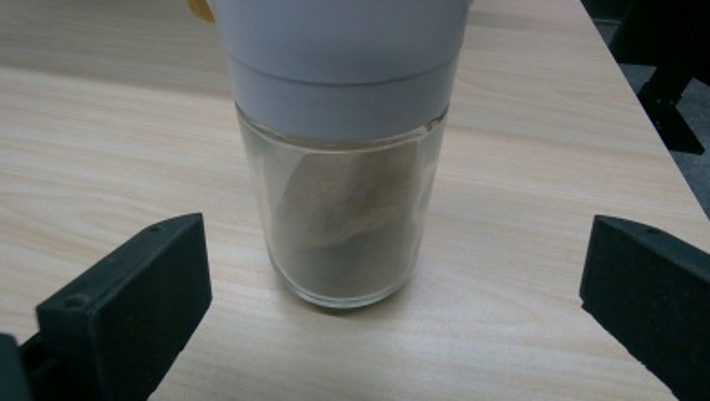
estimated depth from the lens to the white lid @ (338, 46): 75 millimeters
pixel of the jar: (344, 136)
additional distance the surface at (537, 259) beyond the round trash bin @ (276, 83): round trash bin not visible
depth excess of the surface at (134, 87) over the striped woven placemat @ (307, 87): no striped woven placemat visible
